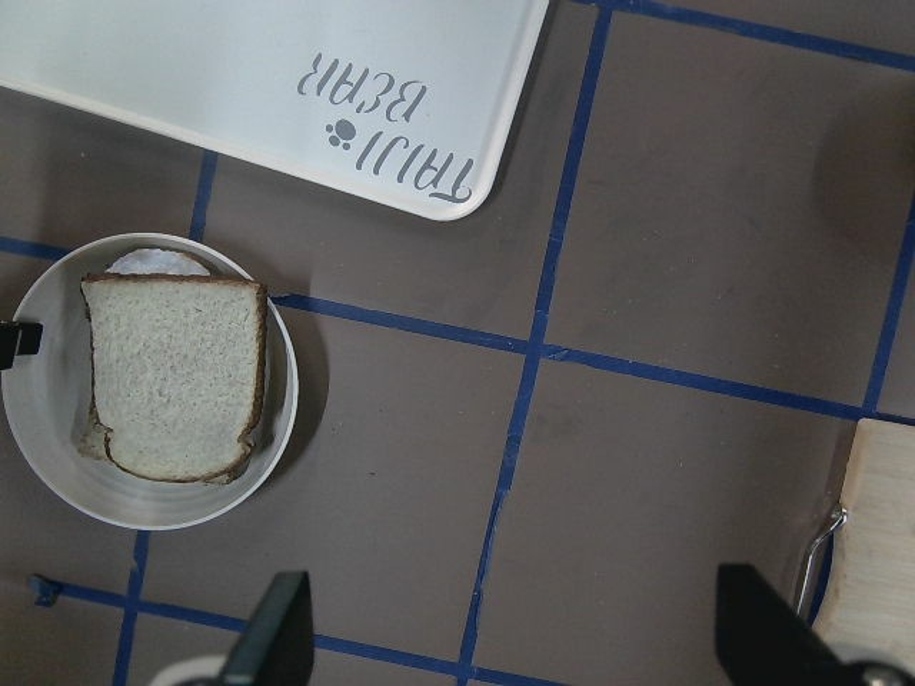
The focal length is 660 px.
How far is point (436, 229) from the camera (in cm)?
45.6
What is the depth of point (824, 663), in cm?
11.0
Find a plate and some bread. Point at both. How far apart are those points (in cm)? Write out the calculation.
Plate: pixel (49, 385), depth ≈ 46.3 cm
Bread: pixel (176, 339), depth ≈ 42.4 cm
Gap across the image ≈ 11.1 cm
Depth gap = 46.3 − 42.4 = 3.9 cm
Total distance = √(gap across the image² + depth gap²) = √(11.1² + 3.9²) = 11.8 cm
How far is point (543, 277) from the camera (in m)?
0.46
